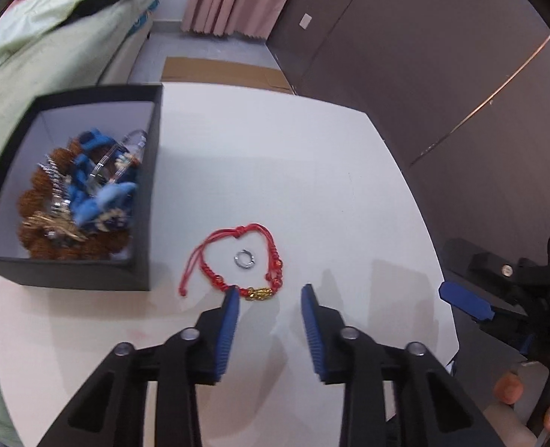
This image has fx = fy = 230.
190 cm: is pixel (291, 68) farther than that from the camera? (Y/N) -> N
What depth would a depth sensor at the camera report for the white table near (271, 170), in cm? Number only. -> 19.2
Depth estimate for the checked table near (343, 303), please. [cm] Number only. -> checked table not found
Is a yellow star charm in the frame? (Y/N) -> N
